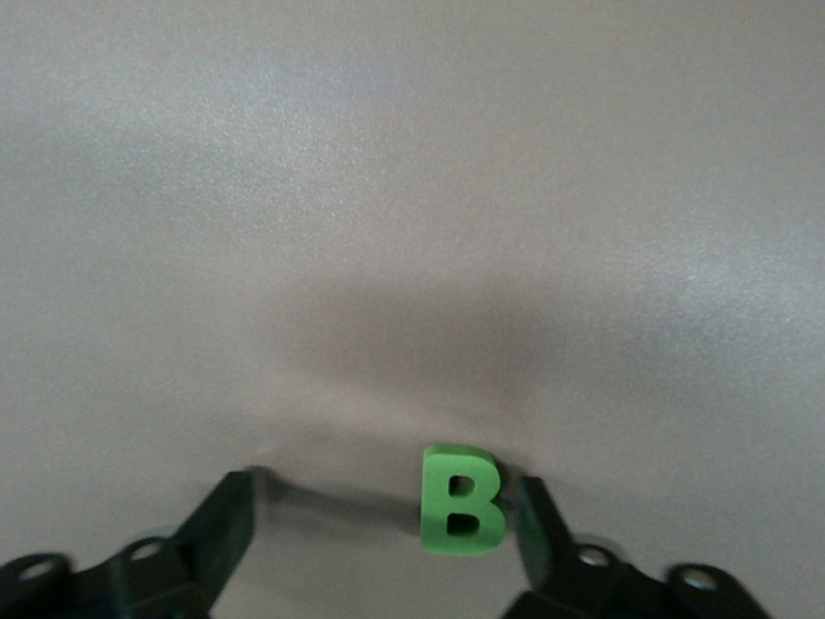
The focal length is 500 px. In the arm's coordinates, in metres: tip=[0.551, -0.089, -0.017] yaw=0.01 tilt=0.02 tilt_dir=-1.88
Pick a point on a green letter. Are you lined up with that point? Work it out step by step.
Green letter: pixel (462, 516)
Spot straight below the gripper: (385, 503)
Offset right in the image ≈ 0.025 m
Offset up in the image ≈ 0.003 m
Image right, in the arm's axes = (cos(yaw), sin(yaw)) = (cos(0.01), sin(0.01)) = (1.000, 0.010)
Image up, in the arm's axes = (-sin(yaw), cos(yaw)) = (-0.010, 1.000)
Move = offset right * image right + offset up * image up = 0.025 * (1.000, 0.010) + 0.003 * (-0.010, 1.000) = (0.025, 0.003) m
Target = tip + move = (0.551, -0.089) + (0.025, 0.003) = (0.576, -0.086) m
Length of the move = sqrt(0.025^2 + 0.003^2) = 0.025 m
Lined up (within 0.02 m)? 0.025 >= 0.02, so no
